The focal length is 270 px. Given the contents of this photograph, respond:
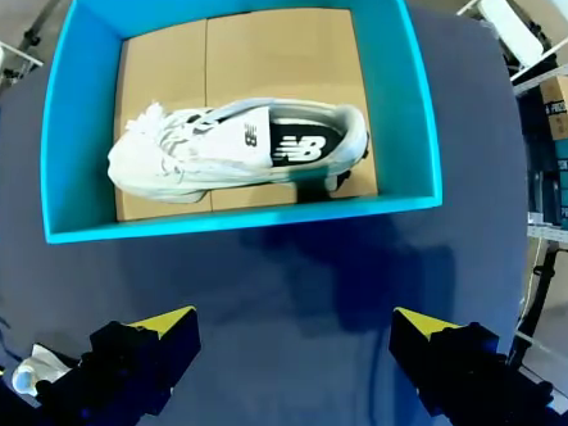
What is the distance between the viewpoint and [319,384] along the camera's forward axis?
13.79 inches

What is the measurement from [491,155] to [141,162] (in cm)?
49.1

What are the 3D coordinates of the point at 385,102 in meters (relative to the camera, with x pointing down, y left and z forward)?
(-0.124, -0.112, 0.268)

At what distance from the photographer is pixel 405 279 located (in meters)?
0.342

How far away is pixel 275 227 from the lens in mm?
335

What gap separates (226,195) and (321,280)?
0.162m

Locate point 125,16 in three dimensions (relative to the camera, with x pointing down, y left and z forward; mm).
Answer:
(-271, 224, 250)

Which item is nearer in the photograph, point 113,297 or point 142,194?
point 142,194

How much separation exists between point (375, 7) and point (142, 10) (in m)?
0.301

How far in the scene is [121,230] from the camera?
0.626 feet

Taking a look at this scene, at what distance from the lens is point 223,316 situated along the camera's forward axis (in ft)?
1.119

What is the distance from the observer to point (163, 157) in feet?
0.773

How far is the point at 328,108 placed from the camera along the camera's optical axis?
0.768ft

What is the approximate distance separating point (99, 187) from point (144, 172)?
0.102 m

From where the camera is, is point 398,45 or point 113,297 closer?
point 398,45

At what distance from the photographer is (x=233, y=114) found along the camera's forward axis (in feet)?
0.752

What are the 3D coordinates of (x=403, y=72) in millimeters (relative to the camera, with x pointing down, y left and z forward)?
(-134, -112, 214)

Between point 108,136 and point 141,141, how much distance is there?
0.406ft

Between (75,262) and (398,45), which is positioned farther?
(75,262)

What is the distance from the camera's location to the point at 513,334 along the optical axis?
1.172 feet

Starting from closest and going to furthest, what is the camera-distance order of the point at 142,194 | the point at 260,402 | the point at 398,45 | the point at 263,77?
the point at 398,45 < the point at 142,194 < the point at 263,77 < the point at 260,402

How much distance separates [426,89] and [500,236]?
31.9 centimetres

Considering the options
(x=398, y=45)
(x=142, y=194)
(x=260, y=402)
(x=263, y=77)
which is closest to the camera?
(x=398, y=45)
